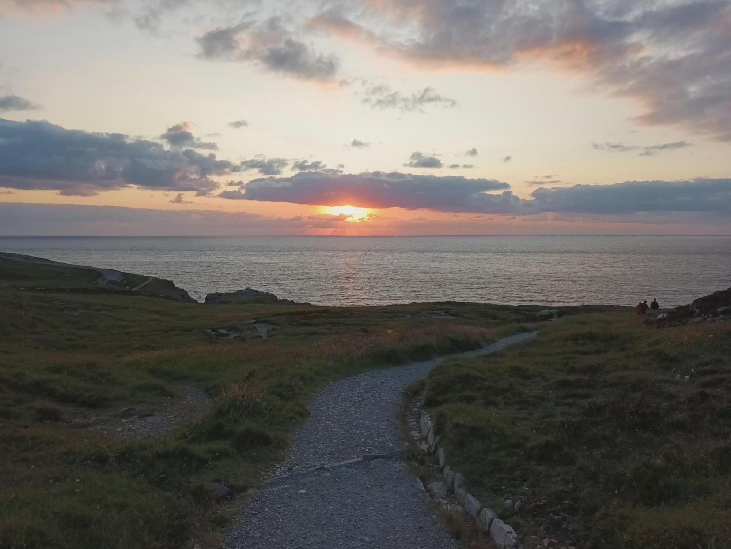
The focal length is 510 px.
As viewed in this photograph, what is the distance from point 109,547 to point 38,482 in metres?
3.87

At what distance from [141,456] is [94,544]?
415 centimetres

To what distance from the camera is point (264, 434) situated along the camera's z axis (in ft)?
48.2

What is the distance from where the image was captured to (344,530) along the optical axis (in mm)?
10211

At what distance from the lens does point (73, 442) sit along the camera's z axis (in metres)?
14.4

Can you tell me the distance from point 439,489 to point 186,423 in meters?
9.09

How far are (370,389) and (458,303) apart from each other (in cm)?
5656

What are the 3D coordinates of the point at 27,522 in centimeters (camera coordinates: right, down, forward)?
(-569, 418, 852)

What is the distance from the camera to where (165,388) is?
23.0 metres

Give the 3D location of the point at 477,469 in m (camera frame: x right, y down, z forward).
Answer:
(2.82, 4.88, 12.66)

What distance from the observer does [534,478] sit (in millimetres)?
11930

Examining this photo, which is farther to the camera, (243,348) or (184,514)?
(243,348)

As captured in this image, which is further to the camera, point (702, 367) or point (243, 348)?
point (243, 348)

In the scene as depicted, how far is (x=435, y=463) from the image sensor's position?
14008mm

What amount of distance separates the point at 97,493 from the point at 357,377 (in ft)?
49.1

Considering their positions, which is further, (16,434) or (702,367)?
(702,367)

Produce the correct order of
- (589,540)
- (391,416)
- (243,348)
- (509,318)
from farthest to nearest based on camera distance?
(509,318) > (243,348) > (391,416) > (589,540)

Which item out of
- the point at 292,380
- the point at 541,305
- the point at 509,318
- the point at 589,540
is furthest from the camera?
the point at 541,305

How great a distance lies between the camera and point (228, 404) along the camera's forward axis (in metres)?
16.2

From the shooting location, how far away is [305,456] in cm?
1421

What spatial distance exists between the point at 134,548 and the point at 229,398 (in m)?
8.05

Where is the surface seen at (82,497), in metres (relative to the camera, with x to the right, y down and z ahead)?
(-5.66, 4.44, 10.09)

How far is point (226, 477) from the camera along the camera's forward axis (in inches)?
488
